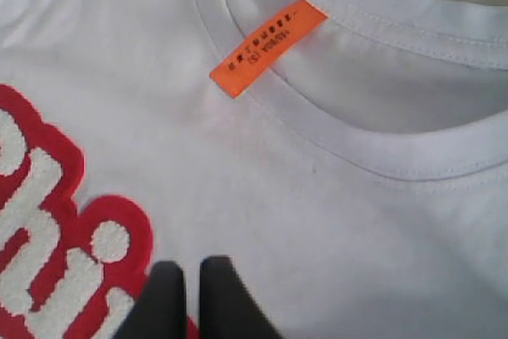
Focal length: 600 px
What's the camera's distance to the tag (inches)? Just the number. -> 9.3
Edge to edge, how wide is the tag (inches)? Just the number. -> 0.6
In three-dimensional space, how far apart are the white T-shirt seen at (386, 188) and the tag seen at (264, 45) (inches)? Just the number. -> 2.8
